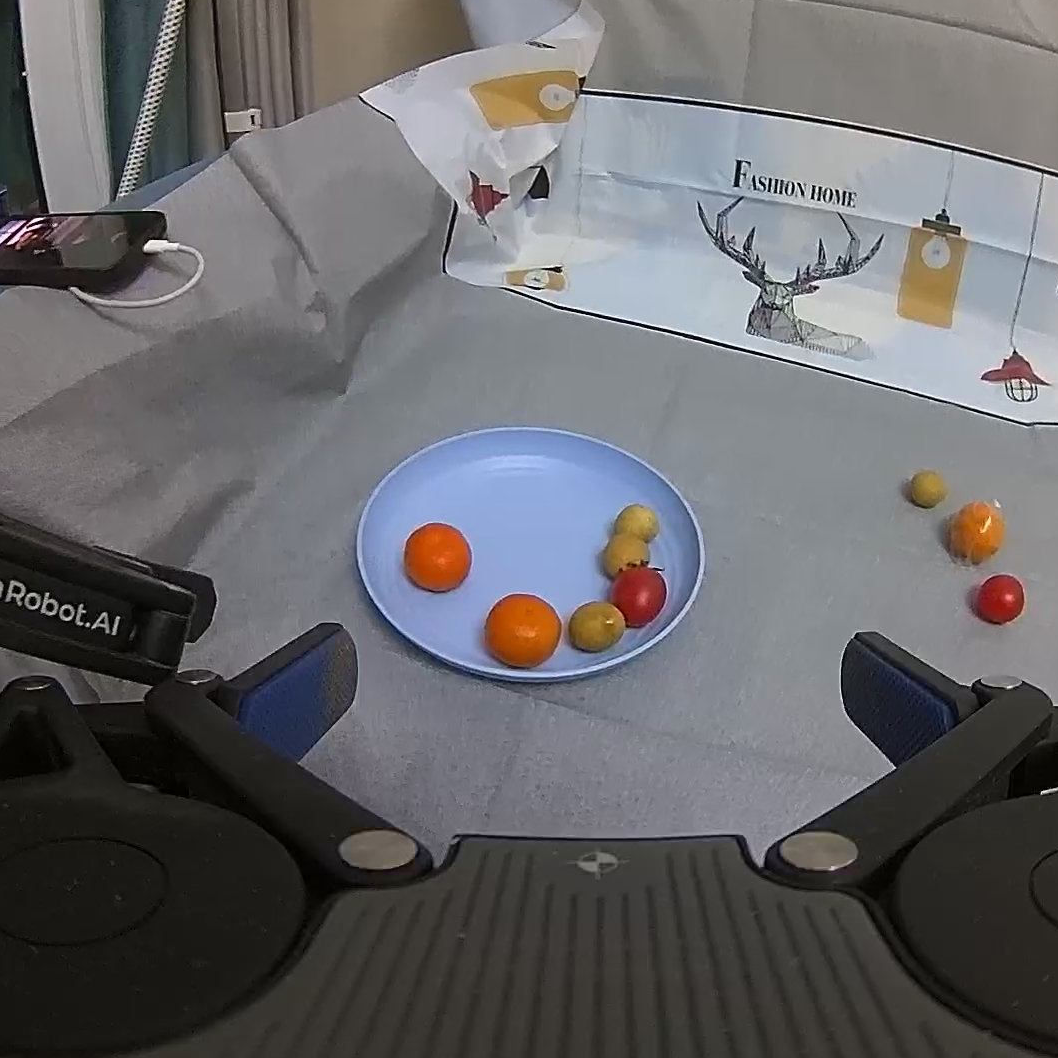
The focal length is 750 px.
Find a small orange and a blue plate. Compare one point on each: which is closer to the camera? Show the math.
Small orange: at (437, 556), depth ≈ 39.6 cm
Blue plate: at (537, 497), depth ≈ 46.8 cm
Compare the depths: 39.6 < 46.8
Closer: small orange
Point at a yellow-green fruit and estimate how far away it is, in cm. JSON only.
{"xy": [598, 624], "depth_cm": 37.4}
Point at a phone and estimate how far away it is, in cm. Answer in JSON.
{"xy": [82, 249], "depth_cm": 35.4}
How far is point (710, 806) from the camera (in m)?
0.320
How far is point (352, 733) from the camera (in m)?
0.333
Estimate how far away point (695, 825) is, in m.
0.311
